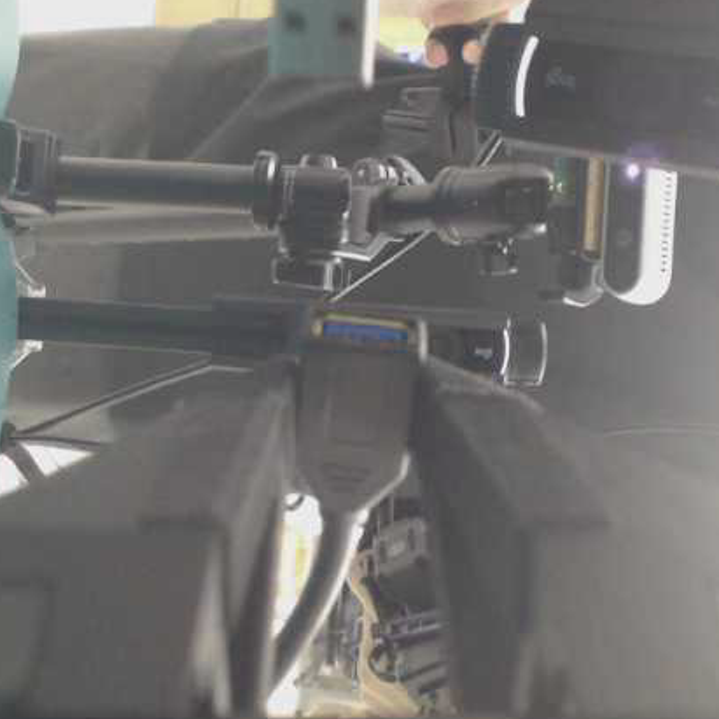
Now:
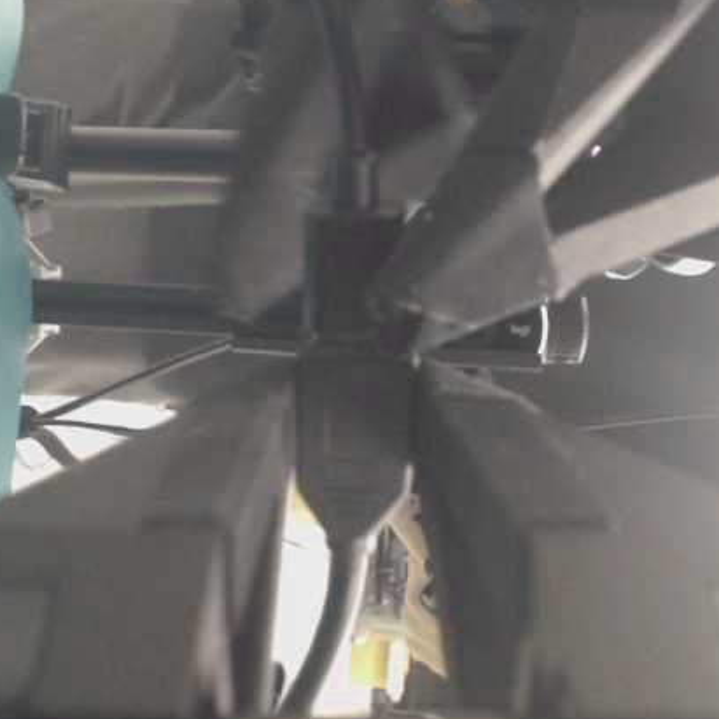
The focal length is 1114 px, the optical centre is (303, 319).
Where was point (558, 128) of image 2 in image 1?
moved
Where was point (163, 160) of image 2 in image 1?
[148, 188]
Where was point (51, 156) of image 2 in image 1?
[40, 182]
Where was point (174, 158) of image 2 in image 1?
[158, 187]
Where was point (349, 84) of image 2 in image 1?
moved
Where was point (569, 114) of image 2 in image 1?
moved
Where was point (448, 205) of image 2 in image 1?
moved
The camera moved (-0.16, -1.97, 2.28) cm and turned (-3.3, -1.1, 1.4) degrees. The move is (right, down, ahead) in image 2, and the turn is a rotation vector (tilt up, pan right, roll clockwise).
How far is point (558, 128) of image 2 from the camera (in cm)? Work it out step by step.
Match in image 1: it moved, so can't triangulate
Depth by eye ~ 14.0 cm
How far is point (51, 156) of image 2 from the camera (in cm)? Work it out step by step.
Match in image 1: (40, 182)
Lens distortion: small
With the camera's turn undone = (40, 182) rotated by (3.3, 1.1, -1.4) degrees = (56, 123)
Disparity in y = 123 - 156 = -33 px
Pixels from centre = 123 - 319 = -196 px
Depth = (focal length * move down - pixels from centre * move ahead) / disparity = (1114 * (-1.97) - (-196) * 2.28) / (-33) = (-2194.58 - (-446.88)) / (-33) = -1747.7 / (-33) = 53.0 cm
